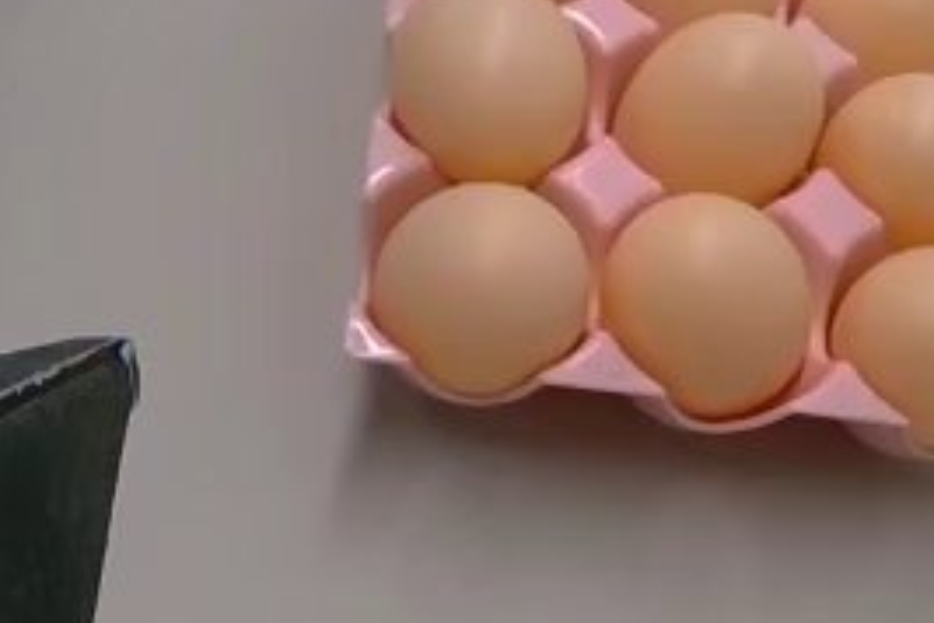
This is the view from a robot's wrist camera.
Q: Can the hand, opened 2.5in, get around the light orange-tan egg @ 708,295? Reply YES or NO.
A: YES
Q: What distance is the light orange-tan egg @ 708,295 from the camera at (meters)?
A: approx. 0.246m
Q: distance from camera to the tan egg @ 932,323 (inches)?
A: approx. 9.9in
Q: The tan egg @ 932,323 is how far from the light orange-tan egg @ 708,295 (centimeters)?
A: approx. 4.2cm
